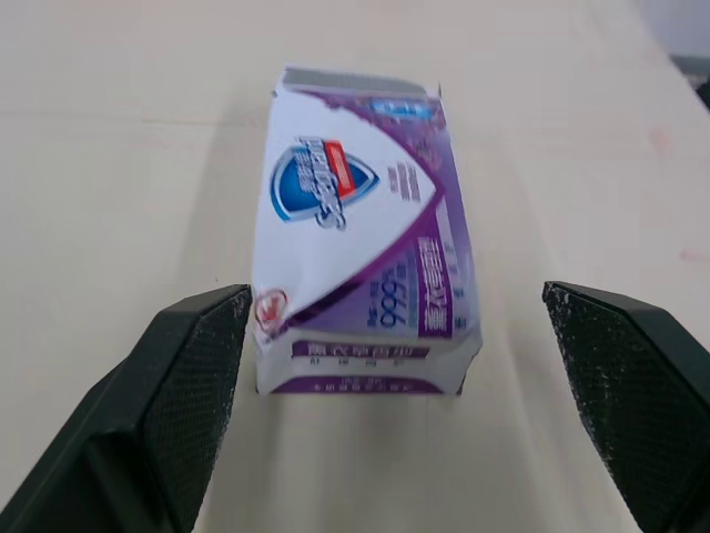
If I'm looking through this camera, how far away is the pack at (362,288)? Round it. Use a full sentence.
The camera's distance to the pack at (362,288) comes out to 10 cm.
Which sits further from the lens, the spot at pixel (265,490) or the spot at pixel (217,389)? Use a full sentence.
Measured from the camera, the farther of the spot at pixel (217,389) and the spot at pixel (265,490) is the spot at pixel (265,490).
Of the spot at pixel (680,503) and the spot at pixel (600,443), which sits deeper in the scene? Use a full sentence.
Ranking the spot at pixel (680,503) and the spot at pixel (600,443) by depth, the farther comes out as the spot at pixel (600,443).
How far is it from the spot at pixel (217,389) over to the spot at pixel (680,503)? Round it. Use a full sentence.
The real-world distance between the spot at pixel (217,389) and the spot at pixel (680,503) is approximately 8 cm.
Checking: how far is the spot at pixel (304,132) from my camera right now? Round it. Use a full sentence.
The spot at pixel (304,132) appears at a camera distance of 13 cm.
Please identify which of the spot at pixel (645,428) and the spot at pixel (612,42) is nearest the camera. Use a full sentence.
Comparing how far the spot at pixel (645,428) and the spot at pixel (612,42) are from the camera, the nearer is the spot at pixel (645,428).
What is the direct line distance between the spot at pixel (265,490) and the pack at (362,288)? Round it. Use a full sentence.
The distance of the spot at pixel (265,490) from the pack at (362,288) is about 5 cm.
